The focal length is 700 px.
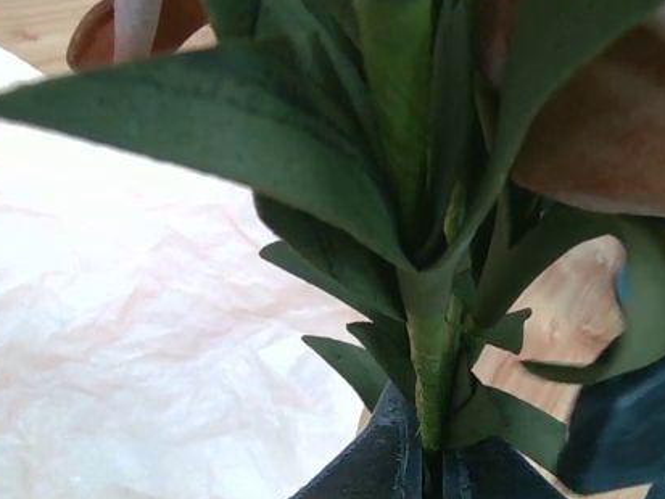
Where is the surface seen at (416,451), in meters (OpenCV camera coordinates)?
(0.012, 0.029, 0.096)

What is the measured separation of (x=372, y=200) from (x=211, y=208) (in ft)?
1.574

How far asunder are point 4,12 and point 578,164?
62.7 cm

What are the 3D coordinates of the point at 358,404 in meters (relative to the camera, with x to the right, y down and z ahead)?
(0.019, 0.109, 0.483)

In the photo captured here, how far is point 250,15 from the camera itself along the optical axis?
8.8cm

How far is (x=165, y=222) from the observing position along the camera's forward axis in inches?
20.83

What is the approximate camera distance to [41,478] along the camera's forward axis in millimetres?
397

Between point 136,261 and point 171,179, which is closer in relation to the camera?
point 136,261

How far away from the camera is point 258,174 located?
70 mm

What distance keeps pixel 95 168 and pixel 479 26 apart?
498 millimetres

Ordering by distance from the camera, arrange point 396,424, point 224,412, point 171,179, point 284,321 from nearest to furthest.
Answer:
point 396,424 < point 224,412 < point 284,321 < point 171,179

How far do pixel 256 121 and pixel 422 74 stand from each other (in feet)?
0.058

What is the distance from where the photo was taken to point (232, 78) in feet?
0.226

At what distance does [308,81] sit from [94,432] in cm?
38.9

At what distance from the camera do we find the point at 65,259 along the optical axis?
487 millimetres

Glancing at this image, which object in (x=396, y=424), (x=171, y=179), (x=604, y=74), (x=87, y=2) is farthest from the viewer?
(x=87, y=2)

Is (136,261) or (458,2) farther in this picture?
(136,261)

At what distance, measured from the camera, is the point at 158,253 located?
513 millimetres

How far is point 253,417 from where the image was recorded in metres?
0.456

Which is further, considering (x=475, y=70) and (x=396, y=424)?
(x=396, y=424)

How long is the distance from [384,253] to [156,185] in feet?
1.589

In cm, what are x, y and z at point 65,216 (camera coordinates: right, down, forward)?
(-17.8, -2.1, 50.7)

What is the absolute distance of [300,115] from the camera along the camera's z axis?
7.4cm
